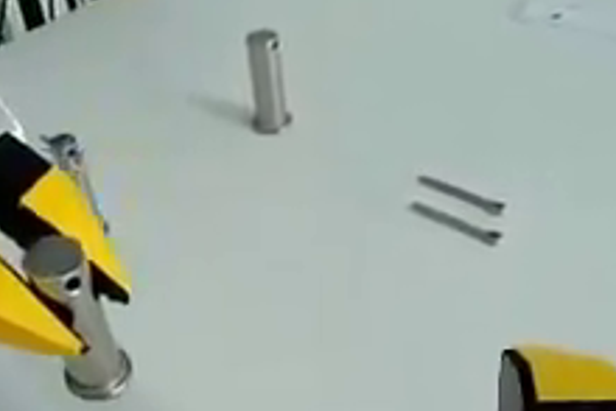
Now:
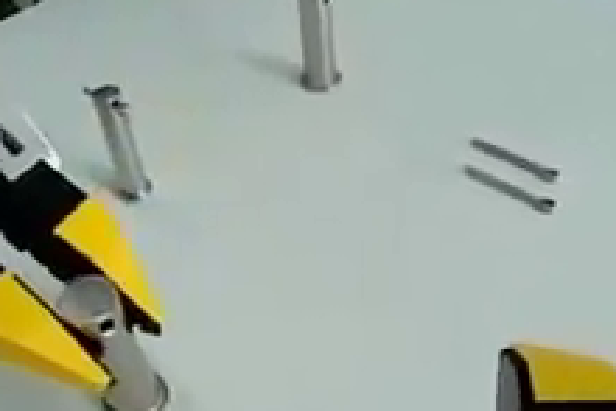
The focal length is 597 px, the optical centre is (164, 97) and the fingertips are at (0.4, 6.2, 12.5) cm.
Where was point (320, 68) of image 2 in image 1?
[271, 111]
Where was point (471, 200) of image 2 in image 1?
[422, 235]
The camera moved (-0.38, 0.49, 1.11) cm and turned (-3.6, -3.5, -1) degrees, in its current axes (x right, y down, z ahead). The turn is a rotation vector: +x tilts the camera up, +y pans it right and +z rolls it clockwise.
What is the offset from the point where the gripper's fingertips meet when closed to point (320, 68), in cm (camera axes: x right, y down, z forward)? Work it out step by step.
In image 1: (271, 111)
Lens distortion: small
Corrected for the turn = (271, 111) rotated by (3.6, 3.5, 1) degrees = (309, 76)
Parallax in x = 309 - 320 = -11 px
Pixels from centre = 309 - 164 = 145 px
Depth = (focal length × move right - pixels from centre × move ahead) / parallax = (597 × (-0.38) - 145 × 1.11) / (-11) = (-226.86 - 160.95) / (-11) = -387.81 / (-11) = 35.3 cm
Right of the camera ≈ 9.5 cm
Down from the camera ≈ -1.8 cm
From the fingertips = (right, down, depth) - fingertips = (9.5, -1.8, 35.3) - (0.4, 6.2, 12.5) = (9.1, -8.0, 22.8) cm
Between the fingers? no
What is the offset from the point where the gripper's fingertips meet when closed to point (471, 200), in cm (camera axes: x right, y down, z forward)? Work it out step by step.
In image 1: (422, 235)
Lens distortion: too large to triangulate
Depth by eye ≈ 25.4 cm
Right of the camera ≈ 14.5 cm
Down from the camera ≈ 4.9 cm
From the fingertips = (right, down, depth) - fingertips = (14.5, 4.9, 25.4) - (0.4, 6.2, 12.5) = (14.1, -1.3, 12.9) cm
Between the fingers? no
